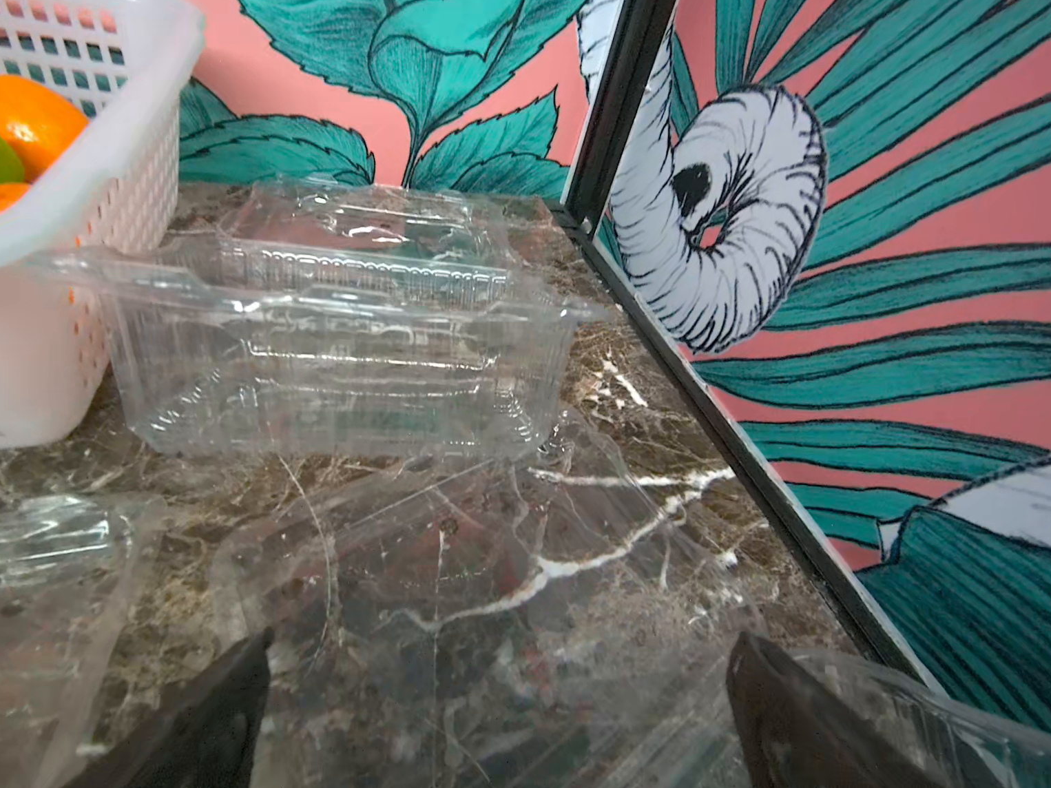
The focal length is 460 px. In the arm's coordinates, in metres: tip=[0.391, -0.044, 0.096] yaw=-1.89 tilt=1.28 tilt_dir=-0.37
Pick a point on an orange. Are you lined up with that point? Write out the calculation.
Orange: at (25, 111)
Where the gripper would land if lowered straight down: (457, 756)
Error right in the picture: about -0.250 m
Error up in the picture: about 0.232 m
Picture right, in the arm's axes = (cos(yaw), sin(yaw)) = (cos(-1.89), sin(-1.89)) = (-0.314, -0.949)
Picture up, in the arm's axes = (-sin(yaw), cos(yaw)) = (0.949, -0.314)
Move = error right * picture right + error up * picture up = -0.250 * (-0.314, -0.949) + 0.232 * (0.949, -0.314) = (0.299, 0.164) m
New position = tip + move = (0.391, -0.044) + (0.299, 0.164) = (0.690, 0.120) m
Distance to move = sqrt(0.299^2 + 0.164^2) = 0.341 m
Lined up (within 0.02 m)? 0.341 >= 0.02, so no
